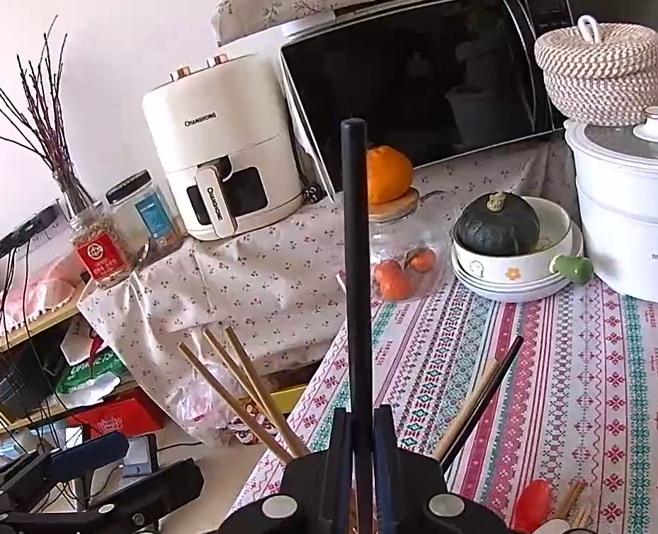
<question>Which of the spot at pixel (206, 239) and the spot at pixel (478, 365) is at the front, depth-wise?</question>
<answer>the spot at pixel (478, 365)</answer>
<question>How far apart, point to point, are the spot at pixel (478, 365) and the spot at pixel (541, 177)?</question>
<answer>41.3 cm</answer>
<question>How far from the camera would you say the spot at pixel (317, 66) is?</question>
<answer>55.7 cm</answer>
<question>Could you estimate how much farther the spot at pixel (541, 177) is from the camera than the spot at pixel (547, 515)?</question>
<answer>41.0 cm</answer>
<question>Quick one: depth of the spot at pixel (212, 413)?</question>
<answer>71.0 cm</answer>
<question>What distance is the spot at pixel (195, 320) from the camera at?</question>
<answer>74.9 cm</answer>
